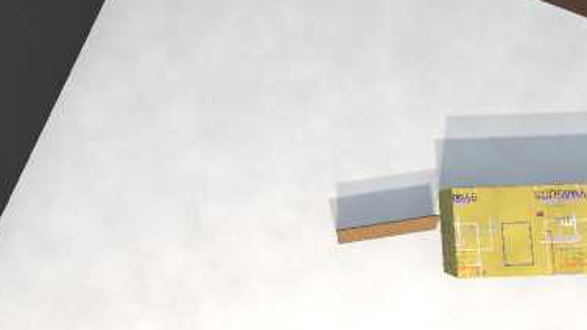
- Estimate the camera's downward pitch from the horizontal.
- 85°
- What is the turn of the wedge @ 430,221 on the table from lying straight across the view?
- 8°
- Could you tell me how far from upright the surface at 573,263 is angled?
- 90°
